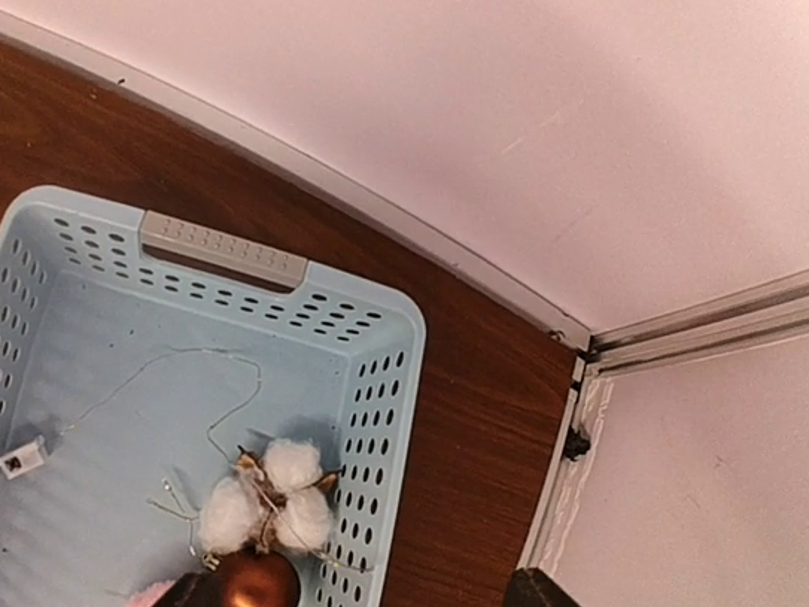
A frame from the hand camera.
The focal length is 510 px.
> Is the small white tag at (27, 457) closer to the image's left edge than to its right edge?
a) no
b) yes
b
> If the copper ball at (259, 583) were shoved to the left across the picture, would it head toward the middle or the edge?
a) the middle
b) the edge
b
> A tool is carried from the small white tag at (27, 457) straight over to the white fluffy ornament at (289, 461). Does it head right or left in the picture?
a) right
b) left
a
